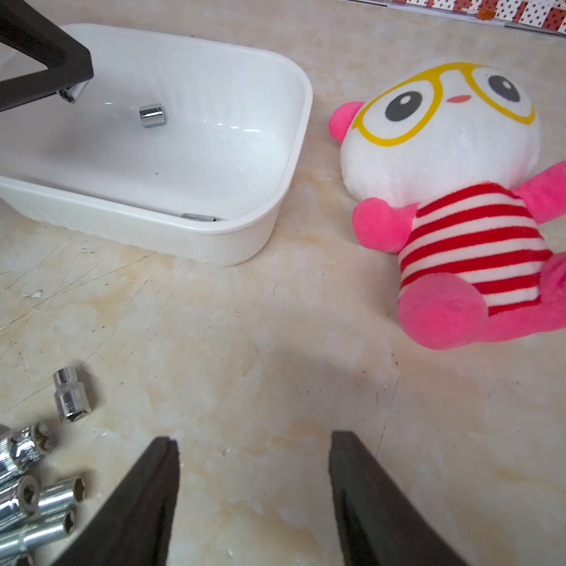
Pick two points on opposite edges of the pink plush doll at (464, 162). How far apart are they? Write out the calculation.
Actual span ~ 16.6 cm
Endpoints: (419, 72), (548, 330)
Span in the image = sqrt((548 - 419)**2 + (330 - 72)**2) = 288 px
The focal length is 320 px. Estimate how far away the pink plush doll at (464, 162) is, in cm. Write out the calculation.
Distance = focal length * actual span / span in the image = 320 * 16.6 / 288 = 18.4 cm
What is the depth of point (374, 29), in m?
0.384
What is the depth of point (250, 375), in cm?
20.9
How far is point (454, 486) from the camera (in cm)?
18.1
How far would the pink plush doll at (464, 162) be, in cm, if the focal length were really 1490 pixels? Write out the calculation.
Distance = focal length * actual span / span in the image = 1490 * 16.6 / 288 = 85.9 cm
